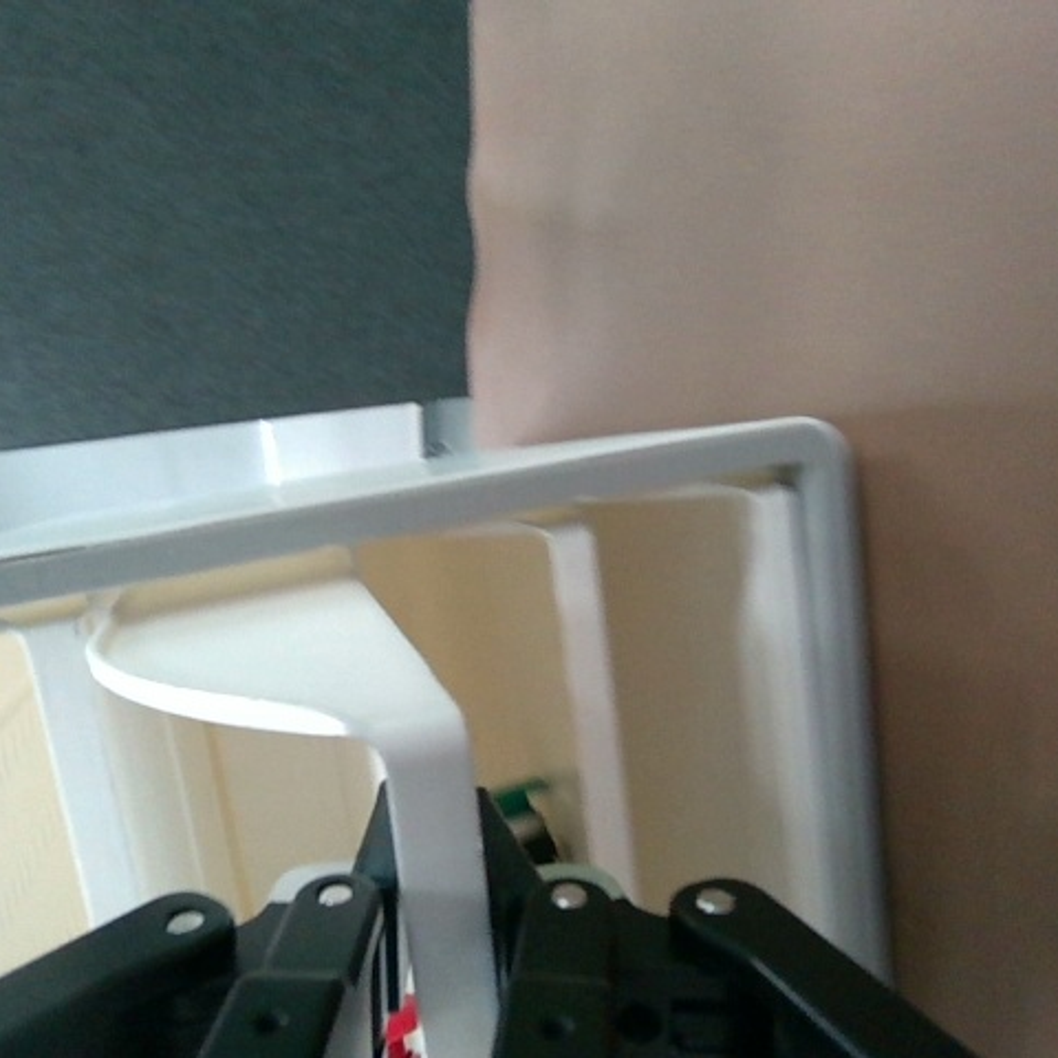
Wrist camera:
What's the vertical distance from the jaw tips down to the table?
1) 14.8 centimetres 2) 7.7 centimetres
1)

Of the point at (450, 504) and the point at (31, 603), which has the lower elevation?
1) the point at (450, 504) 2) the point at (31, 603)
1)

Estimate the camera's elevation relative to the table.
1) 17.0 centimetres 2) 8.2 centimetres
1)

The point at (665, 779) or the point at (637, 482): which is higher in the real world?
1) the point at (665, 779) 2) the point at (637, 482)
2)

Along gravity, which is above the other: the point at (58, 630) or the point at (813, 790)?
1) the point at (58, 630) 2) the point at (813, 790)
1)

